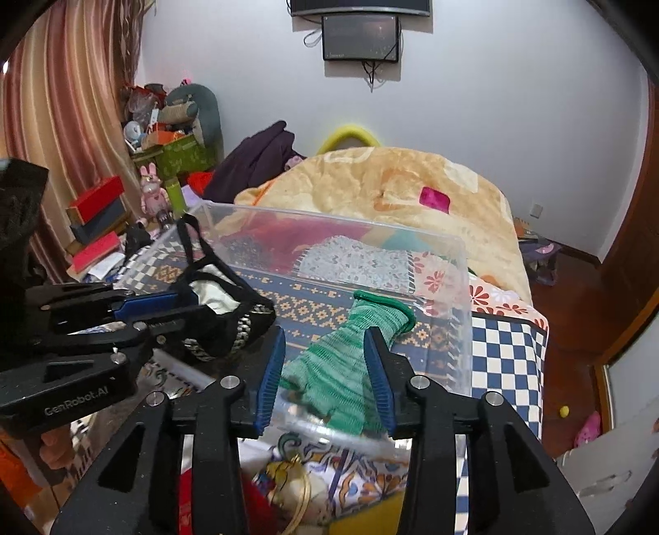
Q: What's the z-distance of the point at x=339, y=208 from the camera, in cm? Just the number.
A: 63.4
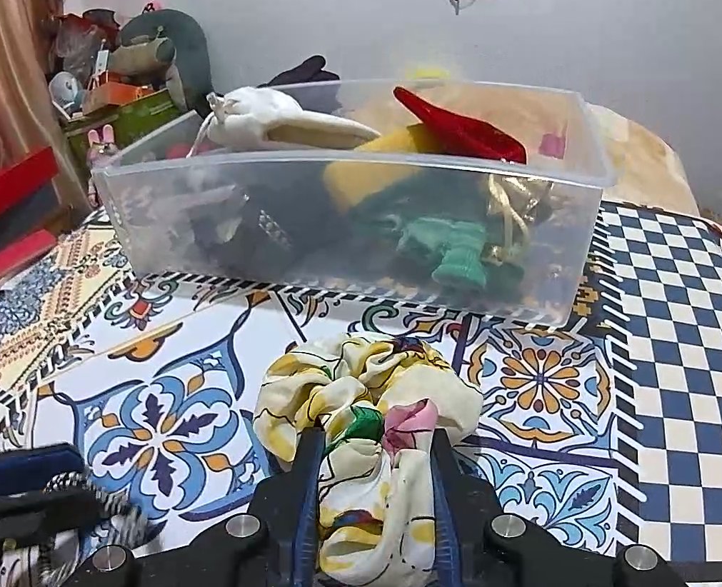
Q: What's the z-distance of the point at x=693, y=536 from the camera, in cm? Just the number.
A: 9.9
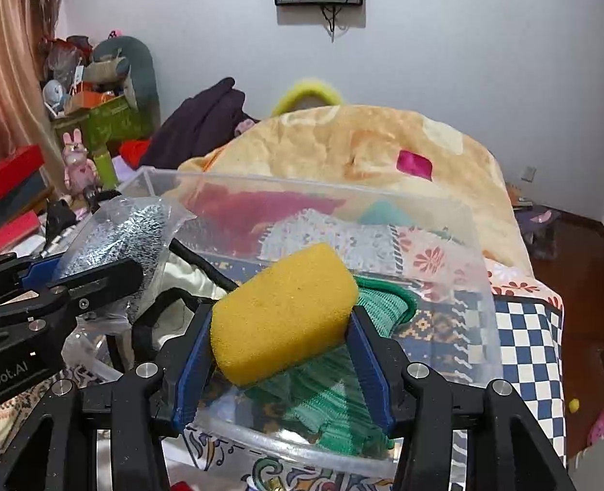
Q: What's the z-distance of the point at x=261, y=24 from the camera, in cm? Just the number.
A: 114.7
